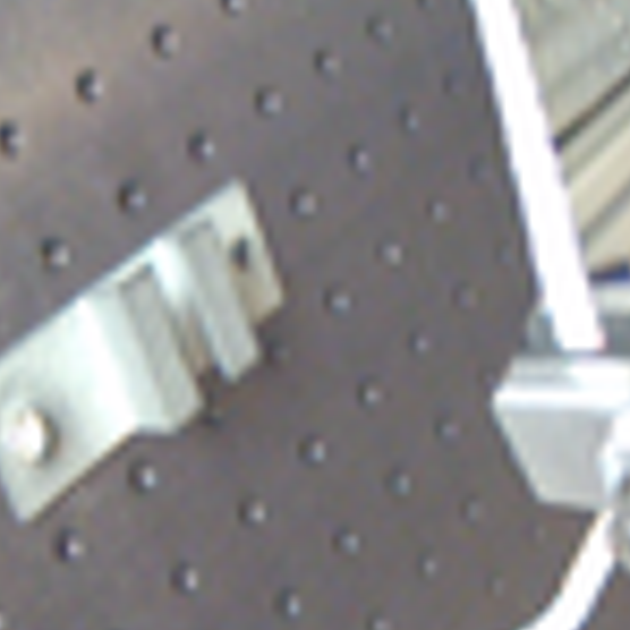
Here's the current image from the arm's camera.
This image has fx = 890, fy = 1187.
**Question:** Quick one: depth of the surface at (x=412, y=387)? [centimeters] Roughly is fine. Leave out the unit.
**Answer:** 29

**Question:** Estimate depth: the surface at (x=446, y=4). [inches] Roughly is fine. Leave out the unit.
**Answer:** 12

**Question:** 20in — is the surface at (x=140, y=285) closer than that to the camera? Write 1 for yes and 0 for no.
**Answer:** 1

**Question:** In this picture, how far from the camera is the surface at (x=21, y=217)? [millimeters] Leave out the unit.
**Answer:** 214

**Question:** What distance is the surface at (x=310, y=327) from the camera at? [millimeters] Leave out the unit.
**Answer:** 264

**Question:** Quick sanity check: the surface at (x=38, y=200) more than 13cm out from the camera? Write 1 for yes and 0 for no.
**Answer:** 1

